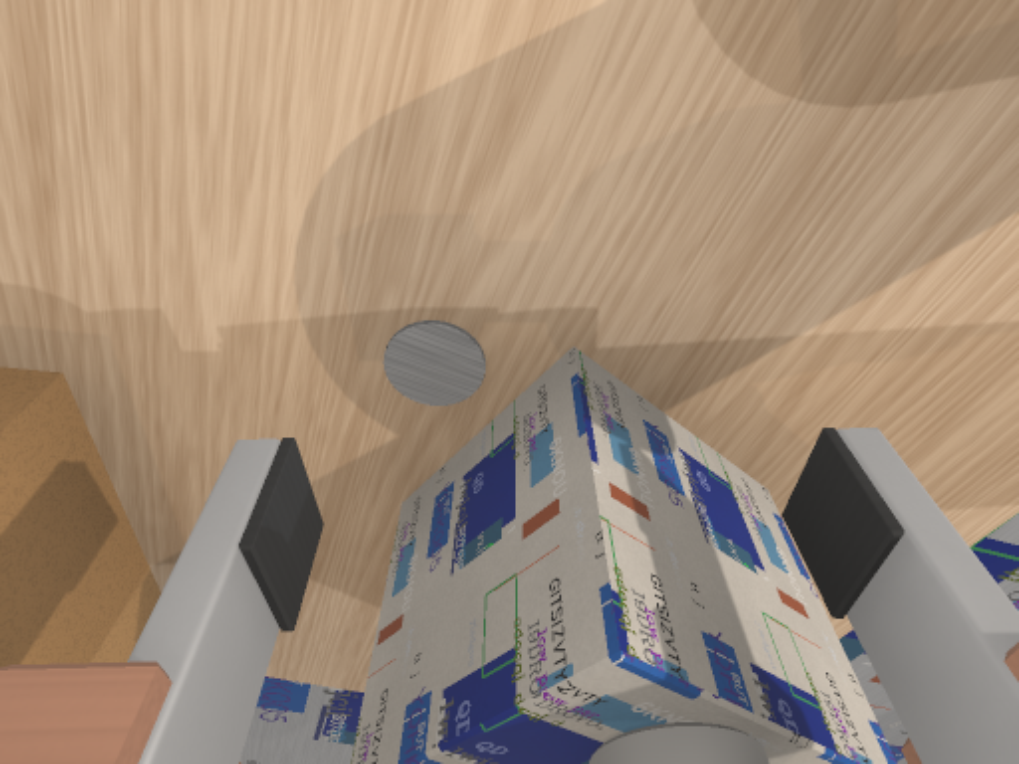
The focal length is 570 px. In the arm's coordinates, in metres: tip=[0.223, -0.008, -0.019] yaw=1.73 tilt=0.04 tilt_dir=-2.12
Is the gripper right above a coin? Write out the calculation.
Coin: at (434, 363)
Spot straight below the gripper: (545, 336)
Gap right in the image ≈ -0.027 m
Gap up in the image ≈ -0.006 m
Image right, in the arm's axes = (cos(yaw), sin(yaw)) = (cos(1.73), sin(1.73)) = (-0.159, 0.987)
Image up, in the arm's axes = (-sin(yaw), cos(yaw)) = (-0.987, -0.159)
Move = gap right × image right + gap up × image up = -0.027 × (-0.159, 0.987) + (-0.006) × (-0.987, -0.159) = (0.010, -0.026) m
Target = tip + move = (0.223, -0.008) + (0.010, -0.026) = (0.233, -0.034) m
Length of the move = √(0.010² + (-0.026)²) = 0.028 m
Lined up (within 0.02 m)? 0.028 ≥ 0.02, so no
